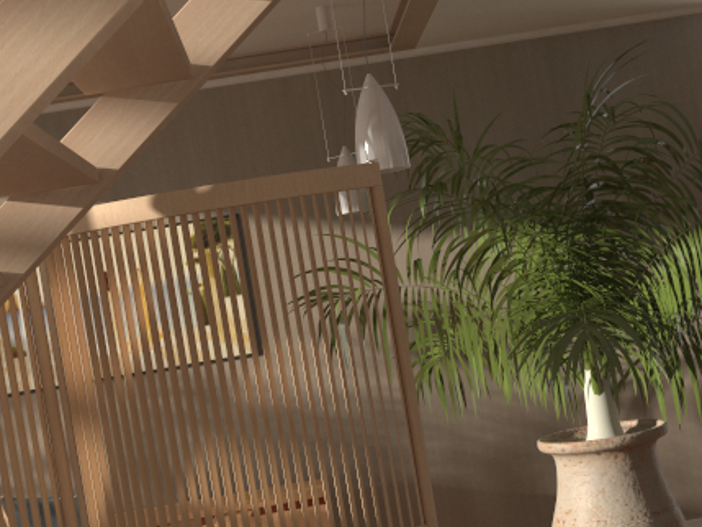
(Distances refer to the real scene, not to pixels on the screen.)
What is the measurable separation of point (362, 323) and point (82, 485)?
2467 millimetres

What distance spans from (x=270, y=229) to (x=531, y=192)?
2.59 m

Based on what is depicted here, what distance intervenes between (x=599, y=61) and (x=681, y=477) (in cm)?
191

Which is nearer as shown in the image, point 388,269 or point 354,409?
point 388,269

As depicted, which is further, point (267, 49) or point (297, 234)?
point (267, 49)

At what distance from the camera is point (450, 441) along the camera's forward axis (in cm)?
645

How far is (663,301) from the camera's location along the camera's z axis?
5057 mm

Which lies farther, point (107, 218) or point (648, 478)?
point (648, 478)

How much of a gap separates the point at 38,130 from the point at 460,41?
177 inches

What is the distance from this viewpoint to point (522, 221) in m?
5.08

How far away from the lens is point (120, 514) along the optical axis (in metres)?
3.05

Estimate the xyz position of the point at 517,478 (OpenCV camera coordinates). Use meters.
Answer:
(0.75, 0.96, 6.46)

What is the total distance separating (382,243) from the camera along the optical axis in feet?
10.1

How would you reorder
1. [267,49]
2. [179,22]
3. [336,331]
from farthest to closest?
[267,49], [336,331], [179,22]

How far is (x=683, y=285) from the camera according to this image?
5005 millimetres

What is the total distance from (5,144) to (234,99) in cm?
456

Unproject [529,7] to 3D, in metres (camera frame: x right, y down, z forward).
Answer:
(0.72, -1.03, 5.88)

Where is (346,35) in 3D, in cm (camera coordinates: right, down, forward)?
(-2, -98, 629)

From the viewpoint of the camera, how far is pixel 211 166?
644cm

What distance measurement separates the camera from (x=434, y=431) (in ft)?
21.2

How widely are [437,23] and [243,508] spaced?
3.34 meters

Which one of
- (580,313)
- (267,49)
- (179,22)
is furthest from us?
(267,49)

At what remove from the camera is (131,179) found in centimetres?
643
